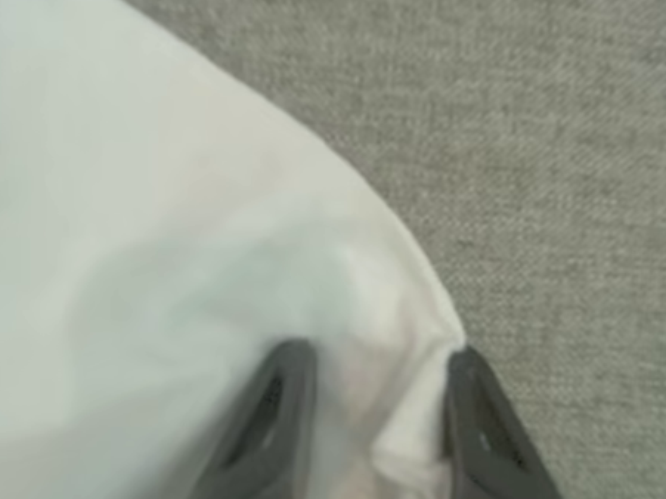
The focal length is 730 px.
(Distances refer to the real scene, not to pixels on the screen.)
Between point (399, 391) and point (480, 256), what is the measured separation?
2.1 centimetres

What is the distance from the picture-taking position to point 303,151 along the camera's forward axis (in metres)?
0.092

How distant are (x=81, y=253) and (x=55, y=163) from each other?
0.038 ft

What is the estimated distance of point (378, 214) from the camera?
0.092m

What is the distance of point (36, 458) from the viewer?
8.8 cm

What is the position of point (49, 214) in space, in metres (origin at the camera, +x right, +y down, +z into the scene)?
(-0.035, -0.004, 0.089)

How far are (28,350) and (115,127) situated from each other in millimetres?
29

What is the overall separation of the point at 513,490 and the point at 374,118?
0.161 ft

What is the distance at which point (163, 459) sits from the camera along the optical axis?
8.8cm

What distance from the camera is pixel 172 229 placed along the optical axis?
9.0 centimetres

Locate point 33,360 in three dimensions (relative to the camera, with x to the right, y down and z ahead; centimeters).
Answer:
(-3.7, 1.4, 8.8)

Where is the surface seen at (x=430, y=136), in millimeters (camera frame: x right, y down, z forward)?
(13, -15, 95)

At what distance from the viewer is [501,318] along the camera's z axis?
3.74 inches

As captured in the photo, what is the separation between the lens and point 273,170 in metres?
0.091

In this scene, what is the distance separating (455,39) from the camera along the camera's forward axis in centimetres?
9.6

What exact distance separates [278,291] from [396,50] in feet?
0.114

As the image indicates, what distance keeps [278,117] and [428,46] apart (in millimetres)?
22

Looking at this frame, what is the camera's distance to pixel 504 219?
9.6 cm
